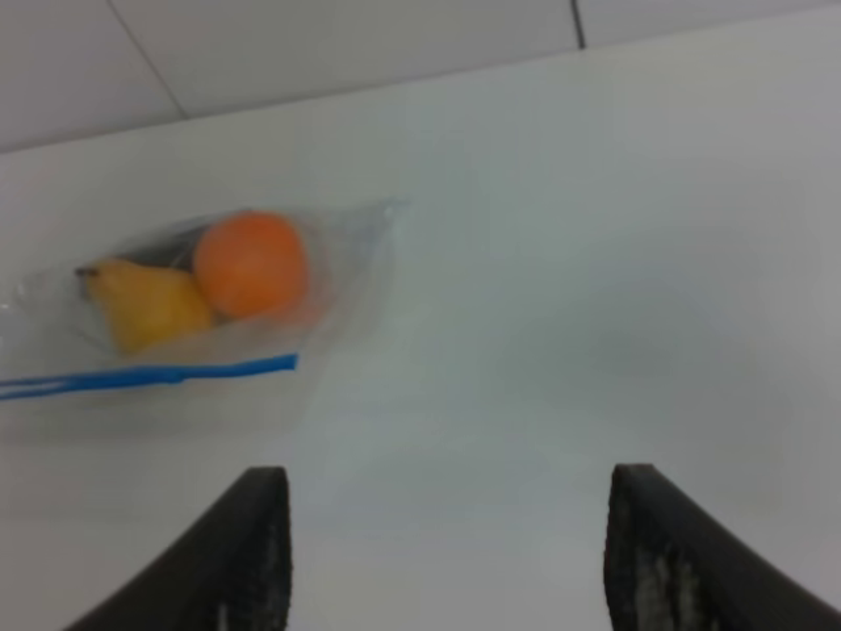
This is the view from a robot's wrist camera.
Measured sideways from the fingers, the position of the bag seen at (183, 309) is 155 millimeters left.
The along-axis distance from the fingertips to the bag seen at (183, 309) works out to 379 millimeters.
